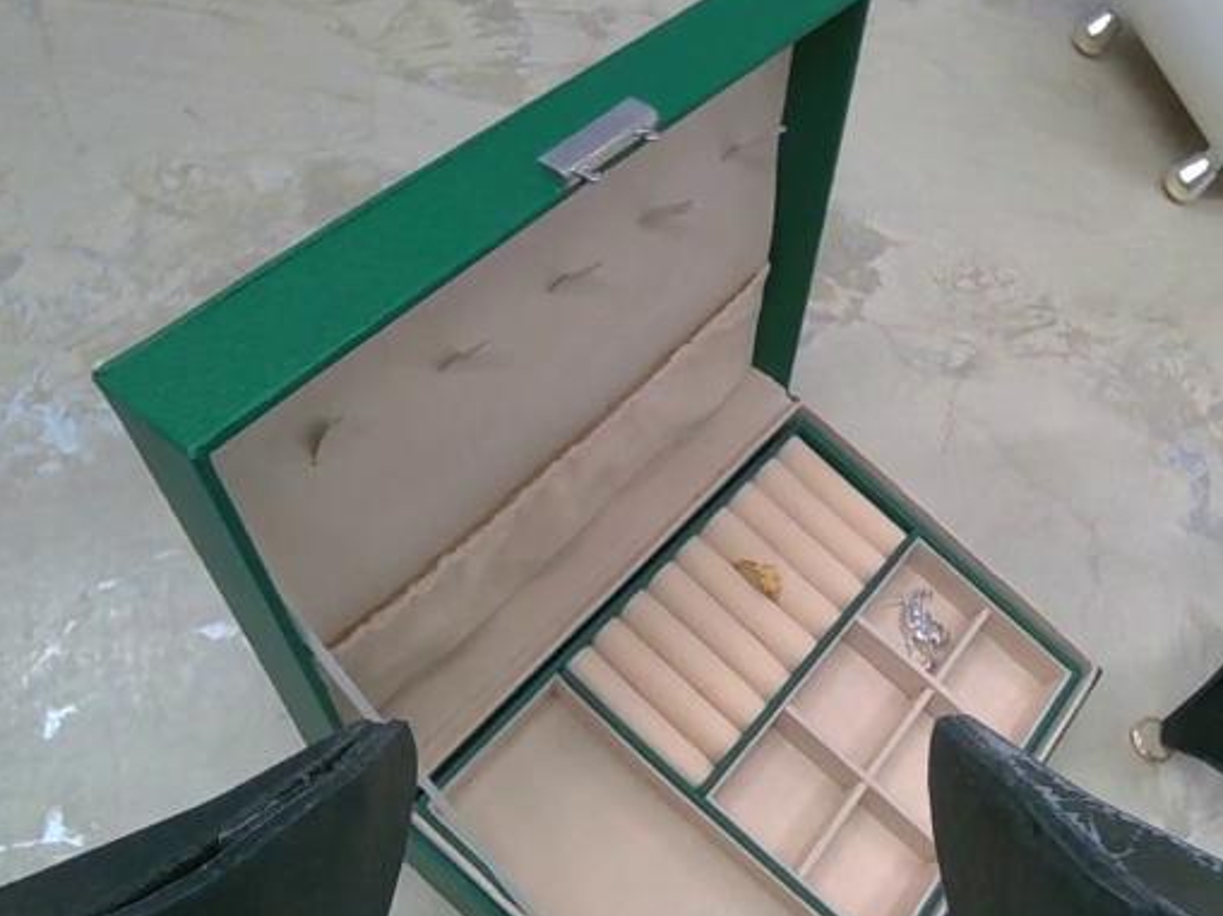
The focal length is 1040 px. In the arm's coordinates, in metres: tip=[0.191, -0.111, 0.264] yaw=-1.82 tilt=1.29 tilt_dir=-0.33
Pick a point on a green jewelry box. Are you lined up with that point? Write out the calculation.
Green jewelry box: pixel (561, 554)
Spot straight below the gripper: (519, 910)
Gap right in the picture ≈ 0.004 m
Gap up in the picture ≈ 0.121 m
Picture right, in the arm's axes = (cos(yaw), sin(yaw)) = (cos(-1.82), sin(-1.82)) = (-0.247, -0.969)
Picture up, in the arm's axes = (-sin(yaw), cos(yaw)) = (0.969, -0.247)
Move = gap right × picture right + gap up × picture up = 0.004 × (-0.247, -0.969) + 0.121 × (0.969, -0.247) = (0.116, -0.034) m
Goal = tip + move = (0.191, -0.111) + (0.116, -0.034) = (0.307, -0.145) m
Length of the move = √(0.116² + (-0.034)²) = 0.121 m
Lined up (within 0.02 m)? 0.121 ≥ 0.02, so no
